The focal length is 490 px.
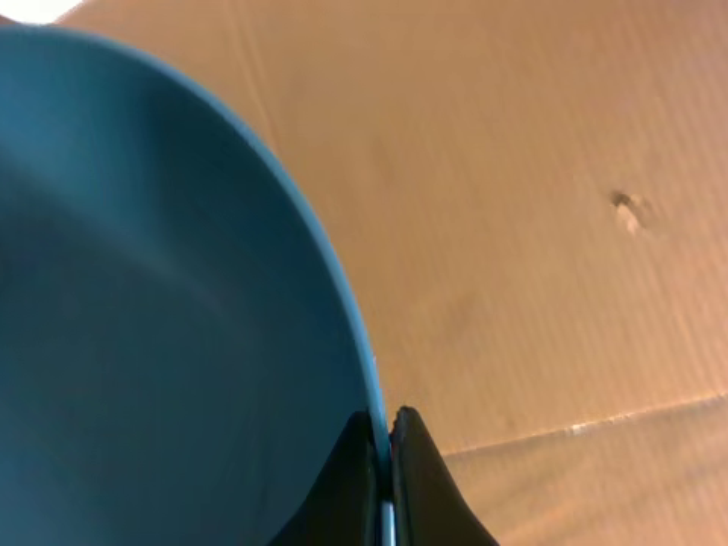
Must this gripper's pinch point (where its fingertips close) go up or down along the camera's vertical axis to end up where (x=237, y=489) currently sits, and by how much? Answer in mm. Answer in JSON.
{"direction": "down", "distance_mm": 32}

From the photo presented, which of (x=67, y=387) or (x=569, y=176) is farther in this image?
(x=569, y=176)

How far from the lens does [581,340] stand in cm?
27.8

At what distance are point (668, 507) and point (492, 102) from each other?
0.25 m

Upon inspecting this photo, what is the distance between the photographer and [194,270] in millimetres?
162

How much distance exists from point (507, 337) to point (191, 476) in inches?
7.68

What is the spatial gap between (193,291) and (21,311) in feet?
0.20

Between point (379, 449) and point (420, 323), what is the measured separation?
22.2 cm

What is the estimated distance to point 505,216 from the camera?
0.932ft

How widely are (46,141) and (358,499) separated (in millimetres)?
154

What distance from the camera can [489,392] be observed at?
29.4 centimetres

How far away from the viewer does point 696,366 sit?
262mm

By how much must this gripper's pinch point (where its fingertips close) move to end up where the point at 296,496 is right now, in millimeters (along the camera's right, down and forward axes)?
(-21, 30, 48)

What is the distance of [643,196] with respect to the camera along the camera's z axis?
263 millimetres

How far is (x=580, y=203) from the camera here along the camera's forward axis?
0.892 feet

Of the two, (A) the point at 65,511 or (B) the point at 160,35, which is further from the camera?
(B) the point at 160,35

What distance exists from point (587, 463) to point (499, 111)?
210 millimetres

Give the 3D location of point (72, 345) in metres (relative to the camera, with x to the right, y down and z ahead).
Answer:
(-0.098, 0.024, 0.167)

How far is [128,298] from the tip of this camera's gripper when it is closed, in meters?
0.11

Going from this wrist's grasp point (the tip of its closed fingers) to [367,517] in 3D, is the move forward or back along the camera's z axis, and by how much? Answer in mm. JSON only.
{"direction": "back", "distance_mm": 31}

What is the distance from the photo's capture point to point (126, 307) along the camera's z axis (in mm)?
166

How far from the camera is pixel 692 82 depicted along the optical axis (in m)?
0.25

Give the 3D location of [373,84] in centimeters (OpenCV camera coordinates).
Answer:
(0.6, -11.6, 30.0)

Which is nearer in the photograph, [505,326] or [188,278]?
[188,278]

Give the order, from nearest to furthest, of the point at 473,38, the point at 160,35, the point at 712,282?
the point at 712,282, the point at 473,38, the point at 160,35

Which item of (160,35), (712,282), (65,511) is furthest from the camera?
(160,35)

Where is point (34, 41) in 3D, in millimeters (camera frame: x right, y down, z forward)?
(-92, -65, 138)
